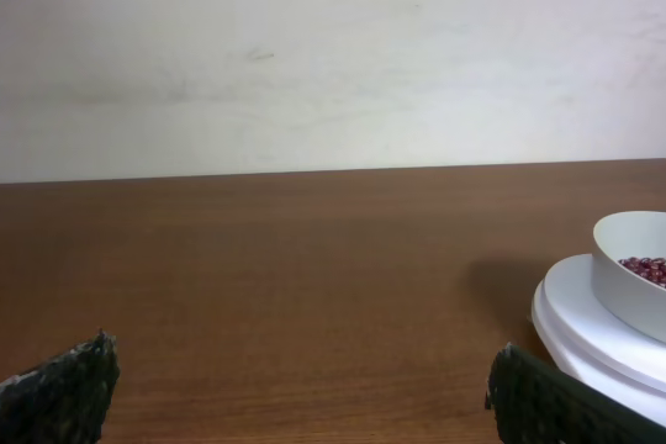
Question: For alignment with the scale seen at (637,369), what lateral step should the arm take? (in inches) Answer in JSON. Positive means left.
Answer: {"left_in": -8.1}

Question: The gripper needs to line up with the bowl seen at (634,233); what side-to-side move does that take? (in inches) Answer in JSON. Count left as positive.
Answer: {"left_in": -10.3}

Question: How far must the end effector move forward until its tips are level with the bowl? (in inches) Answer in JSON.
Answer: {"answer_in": 8.4}

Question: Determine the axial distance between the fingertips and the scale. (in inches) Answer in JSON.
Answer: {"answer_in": 4.4}

